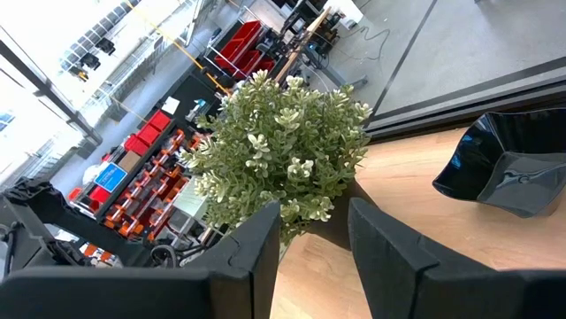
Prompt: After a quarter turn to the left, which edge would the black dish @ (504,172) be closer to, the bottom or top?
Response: top

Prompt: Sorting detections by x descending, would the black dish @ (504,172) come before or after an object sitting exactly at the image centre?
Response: before

